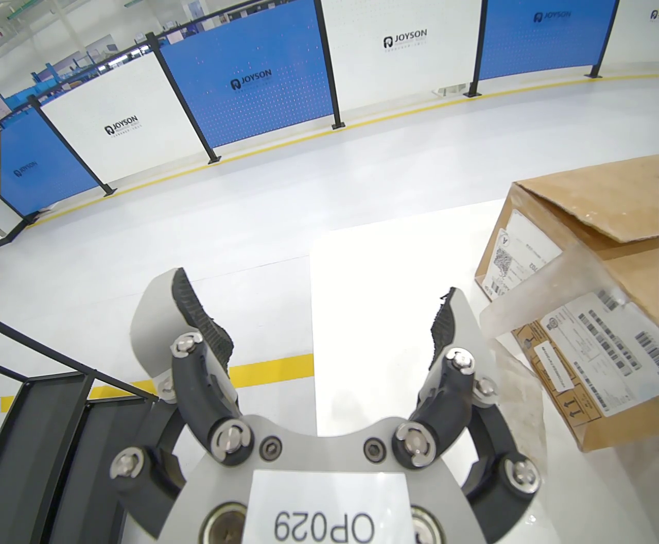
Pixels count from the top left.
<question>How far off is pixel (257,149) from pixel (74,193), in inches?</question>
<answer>roughly 91.8 in</answer>
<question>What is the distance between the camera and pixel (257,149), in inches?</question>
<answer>roughly 102.5 in</answer>
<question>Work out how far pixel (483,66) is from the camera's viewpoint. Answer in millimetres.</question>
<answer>roughly 2274 mm</answer>
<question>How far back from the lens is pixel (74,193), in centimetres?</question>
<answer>roughly 278.2 cm</answer>
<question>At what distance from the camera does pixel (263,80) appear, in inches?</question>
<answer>roughly 87.5 in</answer>
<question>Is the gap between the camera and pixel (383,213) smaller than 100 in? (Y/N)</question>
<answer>Y</answer>
